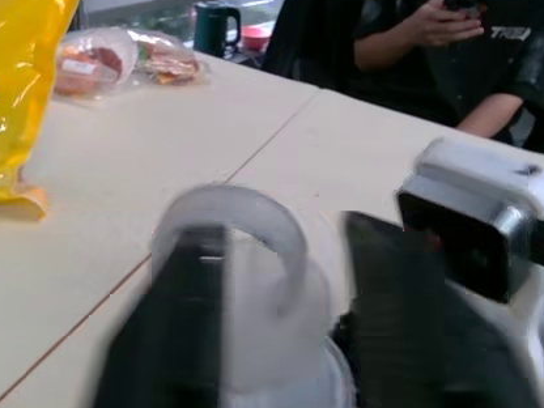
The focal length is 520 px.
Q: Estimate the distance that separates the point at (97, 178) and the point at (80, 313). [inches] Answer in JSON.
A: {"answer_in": 6.5}
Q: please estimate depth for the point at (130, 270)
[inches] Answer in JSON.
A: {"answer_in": 15.3}
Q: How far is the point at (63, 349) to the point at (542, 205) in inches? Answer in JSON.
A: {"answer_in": 11.1}
